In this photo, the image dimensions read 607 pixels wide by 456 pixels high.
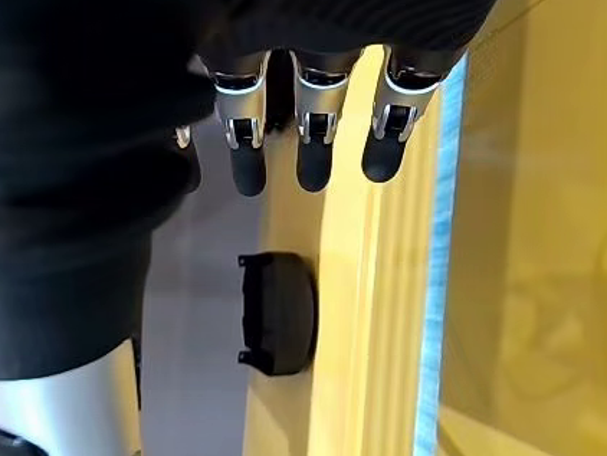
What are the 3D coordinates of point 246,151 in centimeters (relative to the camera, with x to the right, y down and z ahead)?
(-2.1, -2.7, 16.5)

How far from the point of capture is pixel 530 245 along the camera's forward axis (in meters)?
0.49

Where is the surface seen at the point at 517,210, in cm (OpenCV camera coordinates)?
(23.5, -1.8, 51.1)

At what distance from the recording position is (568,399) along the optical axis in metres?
0.43

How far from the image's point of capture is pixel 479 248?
1.864ft

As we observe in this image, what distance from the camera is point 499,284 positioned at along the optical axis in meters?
0.53

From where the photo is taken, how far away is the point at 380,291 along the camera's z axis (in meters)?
0.23

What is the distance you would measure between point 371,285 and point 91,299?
0.18 metres

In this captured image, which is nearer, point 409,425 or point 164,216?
point 164,216

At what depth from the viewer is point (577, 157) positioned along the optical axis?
1.451 feet

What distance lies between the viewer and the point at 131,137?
5.4 centimetres

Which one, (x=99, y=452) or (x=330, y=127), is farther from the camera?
(x=330, y=127)

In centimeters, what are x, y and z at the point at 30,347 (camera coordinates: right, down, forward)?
(-3.8, 1.6, 6.1)

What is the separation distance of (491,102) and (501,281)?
0.22m

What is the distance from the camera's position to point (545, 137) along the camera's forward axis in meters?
0.48

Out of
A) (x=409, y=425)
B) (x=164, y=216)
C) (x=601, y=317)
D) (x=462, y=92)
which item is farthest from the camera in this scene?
(x=462, y=92)

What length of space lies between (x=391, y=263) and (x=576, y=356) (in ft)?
0.98

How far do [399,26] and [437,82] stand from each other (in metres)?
0.05

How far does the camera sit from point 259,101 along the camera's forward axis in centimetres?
15.0

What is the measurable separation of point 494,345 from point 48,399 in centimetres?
54.1

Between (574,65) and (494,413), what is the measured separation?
1.235ft

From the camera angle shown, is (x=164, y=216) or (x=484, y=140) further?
(x=484, y=140)

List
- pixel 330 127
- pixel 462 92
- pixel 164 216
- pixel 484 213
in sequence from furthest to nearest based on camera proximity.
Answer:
1. pixel 462 92
2. pixel 484 213
3. pixel 330 127
4. pixel 164 216
